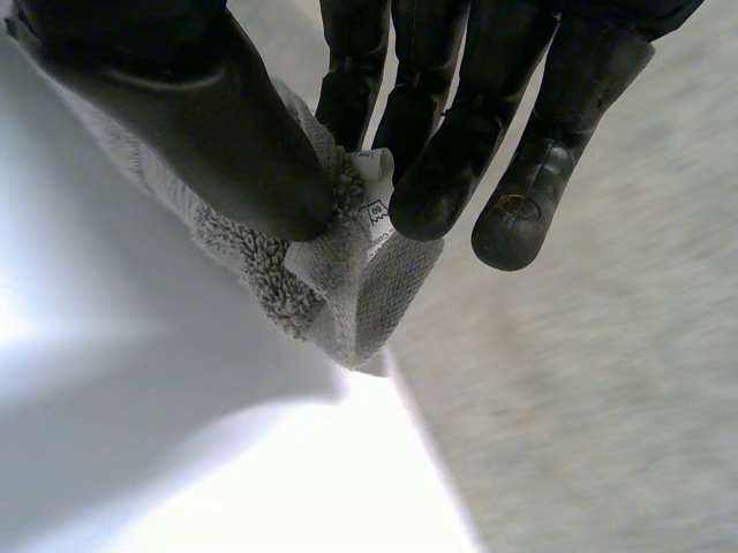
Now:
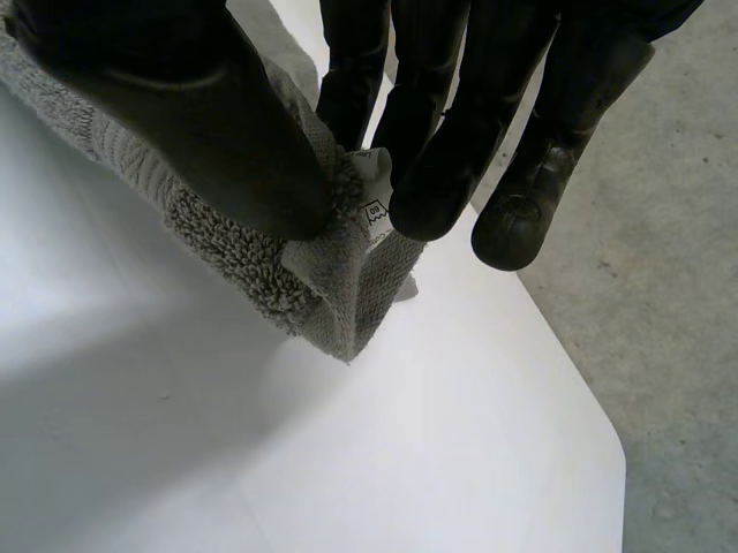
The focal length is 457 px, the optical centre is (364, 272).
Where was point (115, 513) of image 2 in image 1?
out of view
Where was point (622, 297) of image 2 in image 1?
[518, 451]
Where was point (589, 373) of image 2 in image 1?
[480, 532]
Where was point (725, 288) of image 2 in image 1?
[620, 455]
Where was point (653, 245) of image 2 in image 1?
[551, 399]
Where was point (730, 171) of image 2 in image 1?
[626, 332]
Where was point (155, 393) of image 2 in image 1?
out of view
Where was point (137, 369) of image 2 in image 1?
out of view
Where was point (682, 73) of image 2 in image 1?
[584, 227]
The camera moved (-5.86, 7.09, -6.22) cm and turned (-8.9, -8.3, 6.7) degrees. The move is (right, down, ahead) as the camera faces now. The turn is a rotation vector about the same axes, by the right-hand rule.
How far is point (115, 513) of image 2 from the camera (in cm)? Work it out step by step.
Same point in image 1: out of view, so can't triangulate
Depth by eye ~ 16.9 cm
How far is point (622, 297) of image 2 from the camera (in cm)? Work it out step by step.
Same point in image 1: (518, 451)
Lens distortion: small
Corrected for the turn = (518, 451) rotated by (8.9, 8.3, -6.7) degrees = (604, 359)
Shift in y = 359 - 297 = 62 px
Pixels from centre = 359 - 272 = 87 px
Depth = (focal length * move down - pixels from centre * move ahead) / shift = (457 * 7.09 - 87 * (-6.22)) / 62 = (3240.13 - (-541.14)) / 62 = 3781.27 / 62 = 61.0 cm
